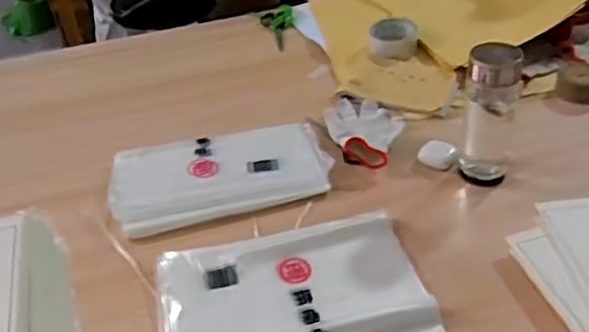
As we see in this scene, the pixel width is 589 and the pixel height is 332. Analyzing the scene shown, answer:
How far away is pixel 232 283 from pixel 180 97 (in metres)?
0.575

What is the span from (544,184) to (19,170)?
33.79 inches

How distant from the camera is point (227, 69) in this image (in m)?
1.279

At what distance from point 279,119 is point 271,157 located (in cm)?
28.1

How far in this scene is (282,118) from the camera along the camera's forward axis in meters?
1.212

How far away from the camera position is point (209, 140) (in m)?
1.001

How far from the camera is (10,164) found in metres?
1.109

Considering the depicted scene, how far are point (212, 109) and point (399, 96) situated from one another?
1.250 feet

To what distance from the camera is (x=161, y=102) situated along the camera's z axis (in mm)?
1250

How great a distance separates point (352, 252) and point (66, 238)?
38.5cm

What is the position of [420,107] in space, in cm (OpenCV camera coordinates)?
(20.3, -9.4, 103.4)

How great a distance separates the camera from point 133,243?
84.0 centimetres

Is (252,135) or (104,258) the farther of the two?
(252,135)

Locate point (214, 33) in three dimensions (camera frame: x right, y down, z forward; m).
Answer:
(-0.168, -0.276, 1.323)

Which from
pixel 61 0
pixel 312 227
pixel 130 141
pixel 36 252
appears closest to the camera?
pixel 36 252

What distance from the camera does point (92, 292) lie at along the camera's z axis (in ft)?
2.538

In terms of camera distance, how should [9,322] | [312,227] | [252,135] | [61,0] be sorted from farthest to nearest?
[61,0]
[252,135]
[312,227]
[9,322]

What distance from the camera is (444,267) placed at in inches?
30.28

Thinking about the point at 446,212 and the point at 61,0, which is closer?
the point at 446,212

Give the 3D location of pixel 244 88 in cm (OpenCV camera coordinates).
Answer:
(-9.9, -15.3, 125.4)

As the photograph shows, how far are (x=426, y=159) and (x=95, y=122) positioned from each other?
0.641 m

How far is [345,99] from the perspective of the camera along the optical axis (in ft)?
3.499

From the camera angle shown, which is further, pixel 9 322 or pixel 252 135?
pixel 252 135
